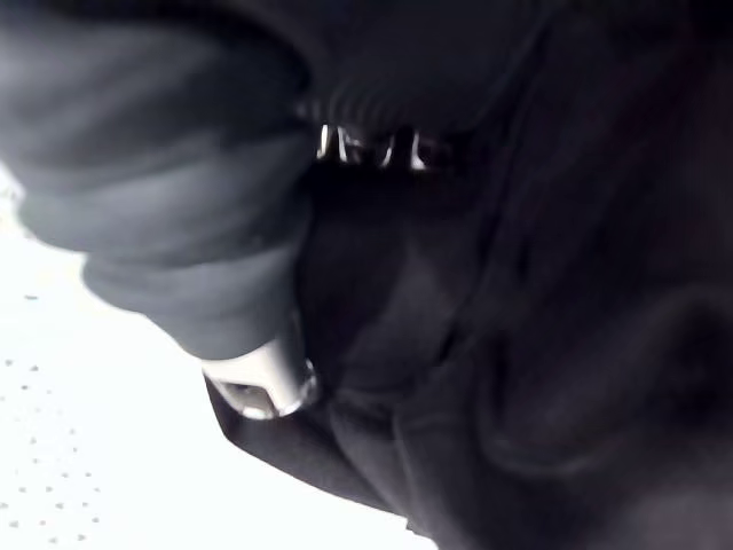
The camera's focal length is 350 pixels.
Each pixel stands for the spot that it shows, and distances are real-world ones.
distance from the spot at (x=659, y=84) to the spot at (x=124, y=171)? Around 0.088 m.
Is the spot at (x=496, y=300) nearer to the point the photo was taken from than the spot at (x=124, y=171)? no
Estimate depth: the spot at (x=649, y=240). Somewhere near 0.064 m.
